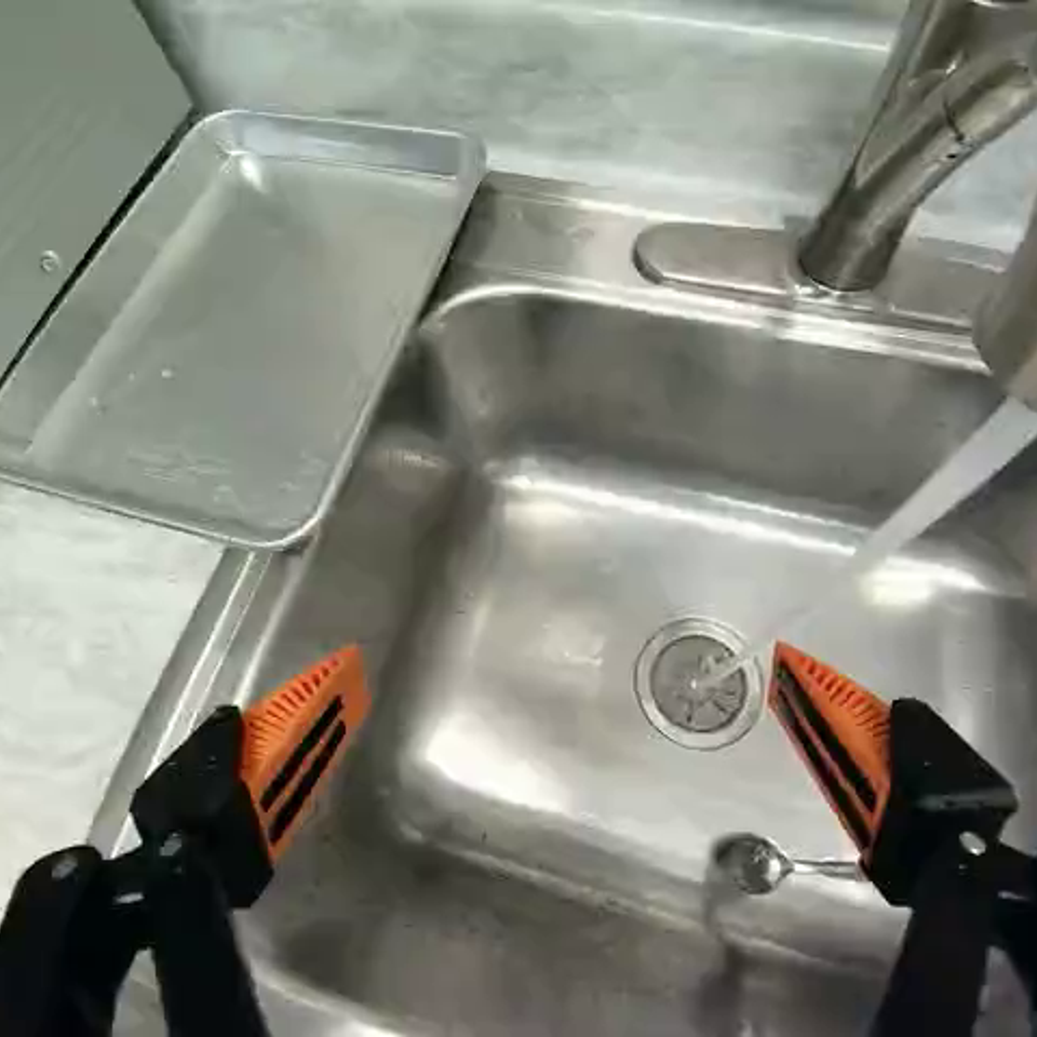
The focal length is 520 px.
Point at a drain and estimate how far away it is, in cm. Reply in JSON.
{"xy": [709, 718], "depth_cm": 45.7}
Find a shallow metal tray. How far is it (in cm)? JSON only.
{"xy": [195, 394], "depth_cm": 32.6}
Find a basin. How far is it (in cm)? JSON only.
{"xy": [610, 469], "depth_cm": 49.3}
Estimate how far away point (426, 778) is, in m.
0.434
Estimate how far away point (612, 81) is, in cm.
33.5
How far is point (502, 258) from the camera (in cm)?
36.1
